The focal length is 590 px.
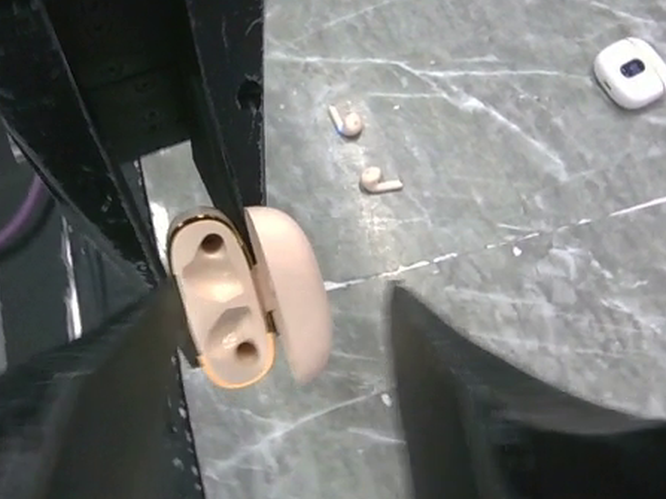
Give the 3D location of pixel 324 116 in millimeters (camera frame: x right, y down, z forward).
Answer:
(-8, -104, 457)

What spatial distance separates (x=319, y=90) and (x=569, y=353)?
0.269 m

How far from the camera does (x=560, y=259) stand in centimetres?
43.2

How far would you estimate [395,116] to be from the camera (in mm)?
458

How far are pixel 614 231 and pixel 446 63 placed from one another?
0.594ft

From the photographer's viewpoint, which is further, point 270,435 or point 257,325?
point 270,435

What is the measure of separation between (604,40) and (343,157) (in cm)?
23.4

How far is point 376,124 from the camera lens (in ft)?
1.496

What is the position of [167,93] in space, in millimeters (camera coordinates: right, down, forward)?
(-53, -50, 183)

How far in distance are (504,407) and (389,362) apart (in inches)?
13.44

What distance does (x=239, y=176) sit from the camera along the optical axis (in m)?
0.169

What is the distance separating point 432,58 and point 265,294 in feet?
1.167

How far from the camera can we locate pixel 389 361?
413mm

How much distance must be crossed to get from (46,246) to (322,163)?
21.6 centimetres

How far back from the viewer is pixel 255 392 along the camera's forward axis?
1.334 ft

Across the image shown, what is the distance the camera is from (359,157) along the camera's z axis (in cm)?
44.9

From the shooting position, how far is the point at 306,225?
1.430 feet

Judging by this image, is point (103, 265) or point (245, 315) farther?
point (103, 265)

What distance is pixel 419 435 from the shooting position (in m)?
0.109

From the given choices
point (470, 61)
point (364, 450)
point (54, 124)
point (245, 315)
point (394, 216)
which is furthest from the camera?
point (470, 61)

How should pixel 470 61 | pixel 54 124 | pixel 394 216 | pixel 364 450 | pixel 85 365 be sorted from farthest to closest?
pixel 470 61
pixel 394 216
pixel 364 450
pixel 54 124
pixel 85 365

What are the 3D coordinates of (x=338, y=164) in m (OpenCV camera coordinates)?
(0.004, -0.065, 0.448)

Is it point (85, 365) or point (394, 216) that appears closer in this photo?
point (85, 365)
